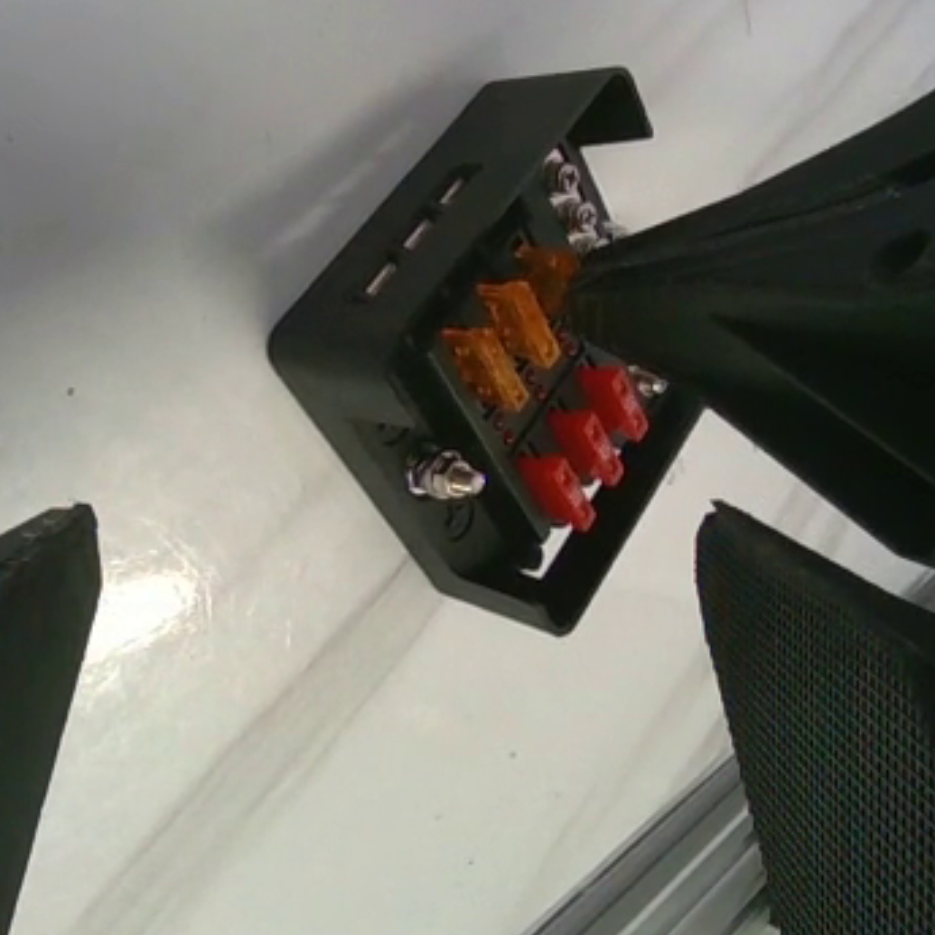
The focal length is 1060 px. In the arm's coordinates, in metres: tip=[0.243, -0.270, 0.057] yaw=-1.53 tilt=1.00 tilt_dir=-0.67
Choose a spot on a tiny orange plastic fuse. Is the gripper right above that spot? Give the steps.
Tiny orange plastic fuse: pixel (483, 361)
Where the gripper would land: (157, 460)
Offset right in the picture: about 0.045 m
Offset up in the picture: about 0.016 m
Picture right, in the arm's axes = (cos(yaw), sin(yaw)) = (cos(-1.53), sin(-1.53)) = (0.041, -0.999)
Picture up, in the arm's axes = (-sin(yaw), cos(yaw)) = (0.999, 0.041)
Move = offset right * picture right + offset up * picture up = 0.045 * (0.041, -0.999) + 0.016 * (0.999, 0.041) = (0.018, -0.044) m
New position = tip + move = (0.243, -0.270) + (0.018, -0.044) = (0.261, -0.314) m
Length of the move = sqrt(0.018^2 + (-0.044)^2) = 0.048 m
Lined up (within 0.02 m)? 0.048 >= 0.02, so no
